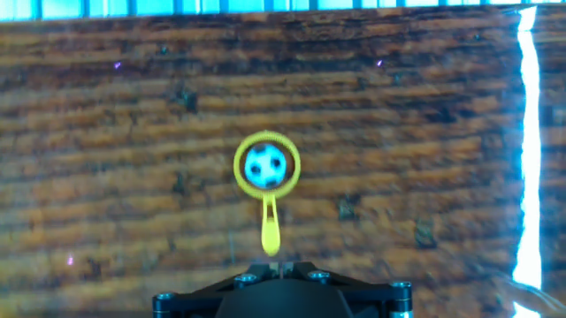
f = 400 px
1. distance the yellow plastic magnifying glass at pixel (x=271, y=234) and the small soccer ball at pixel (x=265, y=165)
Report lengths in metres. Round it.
0.07 metres.
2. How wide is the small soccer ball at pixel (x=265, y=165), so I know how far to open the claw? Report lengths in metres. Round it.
0.04 metres.
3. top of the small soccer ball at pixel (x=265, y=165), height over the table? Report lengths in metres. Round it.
0.03 metres.
